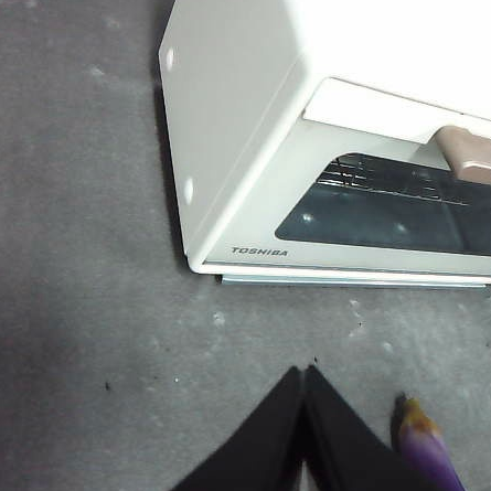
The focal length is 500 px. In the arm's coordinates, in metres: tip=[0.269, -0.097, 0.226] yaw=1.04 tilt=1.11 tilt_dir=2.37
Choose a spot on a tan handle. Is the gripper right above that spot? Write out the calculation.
Tan handle: pixel (478, 159)
Going straight down, the gripper lands: below the image
Offset right in the image ≈ 0.093 m
Offset up in the image ≈ 0.137 m
Image right, in the arm's axes = (cos(yaw), sin(yaw)) = (cos(1.04), sin(1.04)) = (0.506, 0.862)
Image up, in the arm's axes = (-sin(yaw), cos(yaw)) = (-0.862, 0.506)
Move = offset right × image right + offset up × image up = 0.093 × (0.506, 0.862) + 0.137 × (-0.862, 0.506) = (-0.071, 0.149) m
Target = tip + move = (0.269, -0.097) + (-0.071, 0.149) = (0.198, 0.052) m
Distance to move = √((-0.071)² + 0.149²) = 0.165 m
Lined up (within 0.02 m)? 0.165 ≥ 0.02, so no
